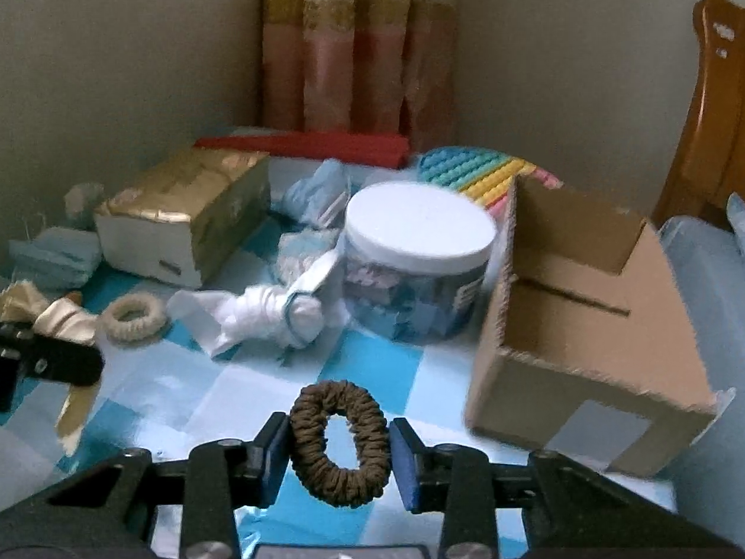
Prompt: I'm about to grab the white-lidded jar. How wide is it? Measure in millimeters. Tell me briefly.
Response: Approximately 89 millimetres.

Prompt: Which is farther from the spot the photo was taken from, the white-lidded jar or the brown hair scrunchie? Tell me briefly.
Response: The white-lidded jar, it's more distant.

